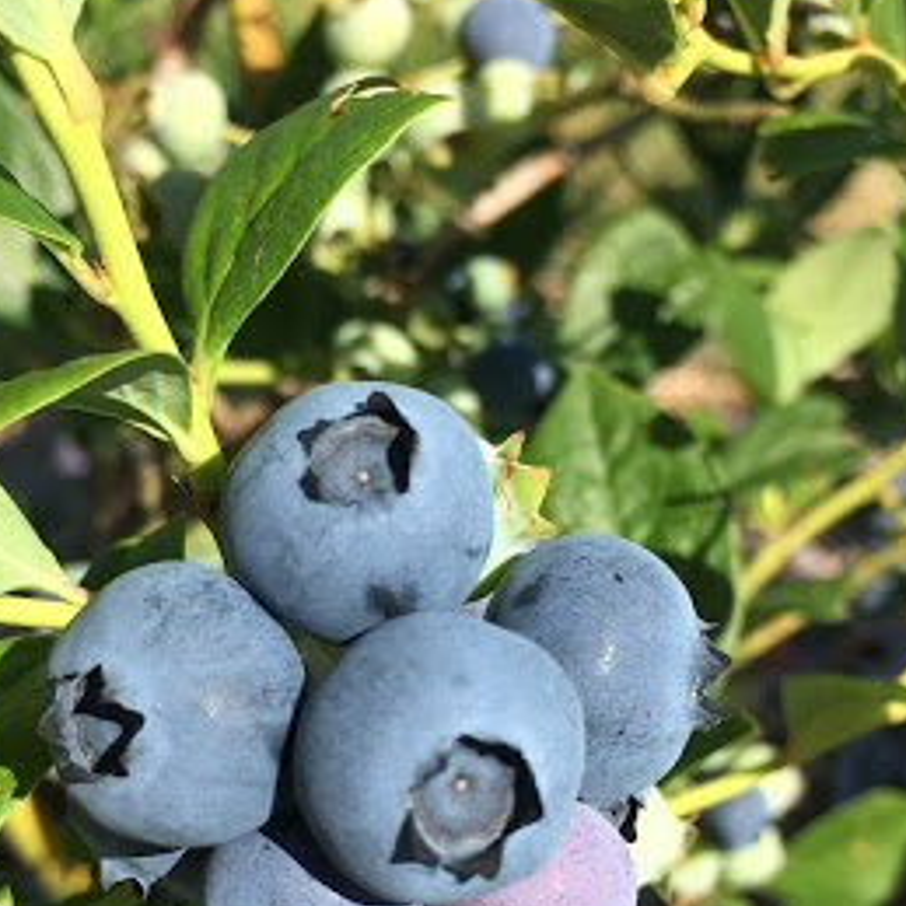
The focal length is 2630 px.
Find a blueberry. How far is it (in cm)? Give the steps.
Location: (439, 757)
Endpoints: (344, 872), (536, 648)
Apparent size = √((536 − 344)² + (872 − 648)²) = 295 px
Actual size ≈ 1.6 cm
Depth = focal length × actual size / apparent size = 2630 × 1.6 / 295 = 14.3 cm
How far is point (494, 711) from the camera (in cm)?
14.1
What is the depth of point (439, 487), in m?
0.149
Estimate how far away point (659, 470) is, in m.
0.227
